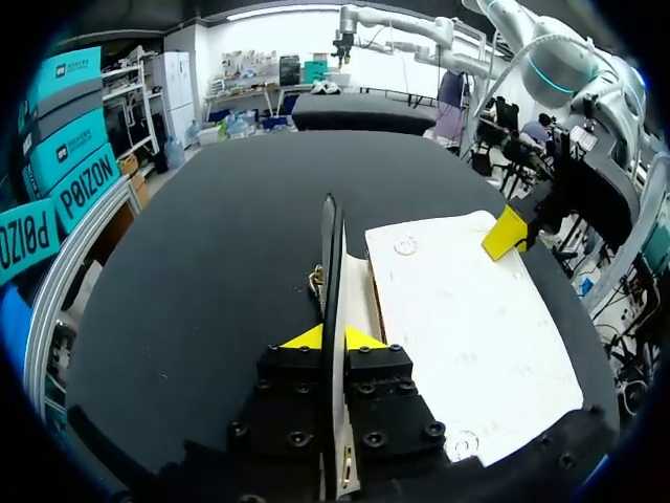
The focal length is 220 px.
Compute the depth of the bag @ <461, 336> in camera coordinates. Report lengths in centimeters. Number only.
11.1

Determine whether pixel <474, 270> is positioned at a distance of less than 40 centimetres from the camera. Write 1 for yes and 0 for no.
1

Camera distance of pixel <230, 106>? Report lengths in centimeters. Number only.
352.1

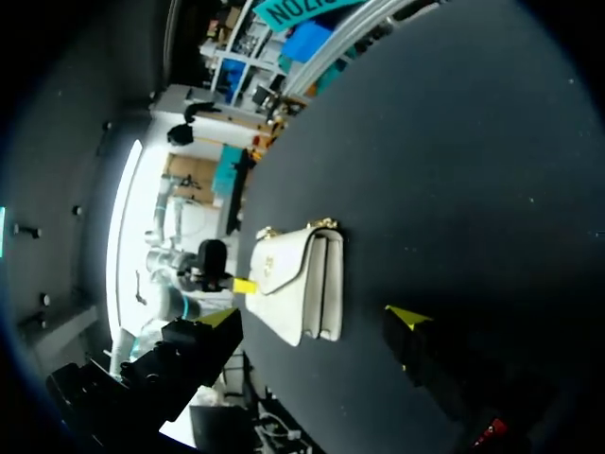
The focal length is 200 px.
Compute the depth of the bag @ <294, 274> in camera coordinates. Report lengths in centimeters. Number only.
20.8

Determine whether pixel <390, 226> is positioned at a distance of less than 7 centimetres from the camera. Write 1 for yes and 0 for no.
0

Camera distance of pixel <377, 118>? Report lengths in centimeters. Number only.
21.1

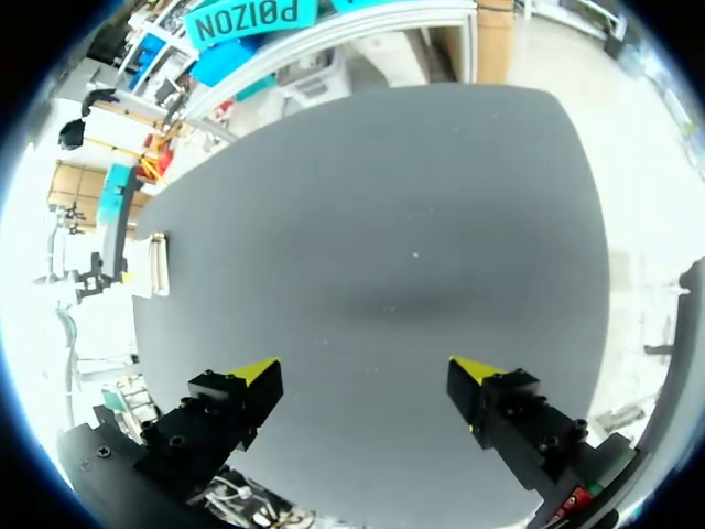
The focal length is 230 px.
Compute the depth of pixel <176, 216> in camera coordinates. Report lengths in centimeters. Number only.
40.0

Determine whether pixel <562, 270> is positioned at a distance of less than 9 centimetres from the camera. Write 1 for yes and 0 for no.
0

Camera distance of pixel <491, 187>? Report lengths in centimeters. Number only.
20.4

